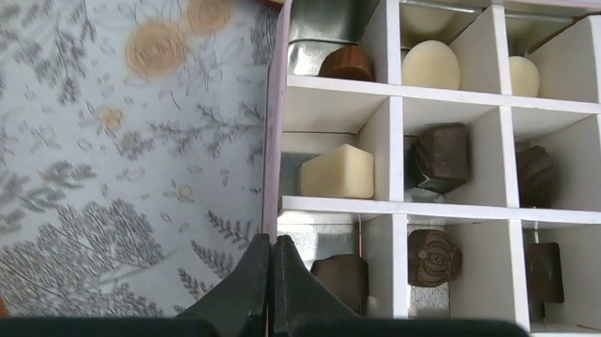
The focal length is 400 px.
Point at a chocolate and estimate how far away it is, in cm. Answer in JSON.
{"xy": [433, 252], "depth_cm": 17.4}
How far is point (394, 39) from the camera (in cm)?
15.8
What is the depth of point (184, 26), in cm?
25.3
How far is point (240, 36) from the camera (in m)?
0.251
